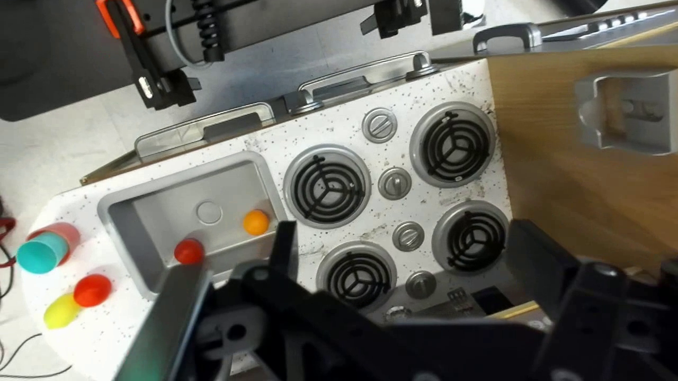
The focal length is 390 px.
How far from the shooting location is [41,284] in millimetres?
578

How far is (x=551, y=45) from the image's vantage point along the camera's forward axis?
0.494 metres

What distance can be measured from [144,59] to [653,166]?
0.474 meters

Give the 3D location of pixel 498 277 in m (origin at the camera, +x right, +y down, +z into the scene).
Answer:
(0.271, 0.148, 0.657)

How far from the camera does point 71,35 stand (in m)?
0.369

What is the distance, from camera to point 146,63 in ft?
1.195

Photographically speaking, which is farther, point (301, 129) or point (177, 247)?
point (177, 247)

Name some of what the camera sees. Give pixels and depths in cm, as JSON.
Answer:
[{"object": "wooden side panel", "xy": [562, 159], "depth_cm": 46.6}]

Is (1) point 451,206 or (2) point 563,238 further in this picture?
(1) point 451,206

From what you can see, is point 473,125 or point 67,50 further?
point 473,125

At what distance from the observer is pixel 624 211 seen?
1.306ft

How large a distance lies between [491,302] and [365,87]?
39.8cm

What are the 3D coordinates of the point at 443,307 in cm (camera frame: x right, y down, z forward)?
(17.1, 19.2, 63.5)

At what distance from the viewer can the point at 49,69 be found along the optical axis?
37.6cm

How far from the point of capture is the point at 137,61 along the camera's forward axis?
13.99 inches

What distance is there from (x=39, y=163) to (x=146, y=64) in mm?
938

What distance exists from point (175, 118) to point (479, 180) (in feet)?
2.714

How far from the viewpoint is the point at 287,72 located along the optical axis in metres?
1.060
